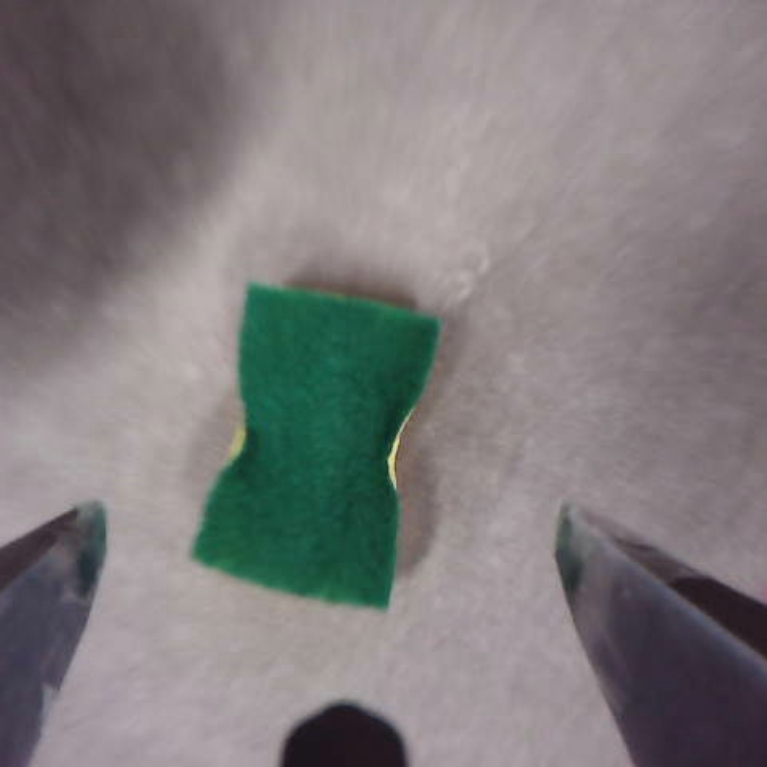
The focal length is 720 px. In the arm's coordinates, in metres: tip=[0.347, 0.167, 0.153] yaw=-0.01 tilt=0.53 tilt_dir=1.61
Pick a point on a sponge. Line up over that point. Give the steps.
Sponge: at (299, 520)
Going straight down, the gripper lands at: (338, 511)
Gap right in the image ≈ -0.013 m
Gap up in the image ≈ -0.003 m
Image right, in the arm's axes = (cos(yaw), sin(yaw)) = (cos(-0.01), sin(-0.01)) = (1.000, -0.010)
Image up, in the arm's axes = (-sin(yaw), cos(yaw)) = (0.010, 1.000)
Move = gap right · image right + gap up · image up = -0.013 · (1.000, -0.010) + (-0.003) · (0.010, 1.000) = (-0.013, -0.003) m
Target = tip + move = (0.347, 0.167) + (-0.013, -0.003) = (0.334, 0.164) m
Length of the move = √((-0.013)² + (-0.003)²) = 0.013 m
Lined up before the move (within 0.02 m)? 0.013 < 0.02, so yes
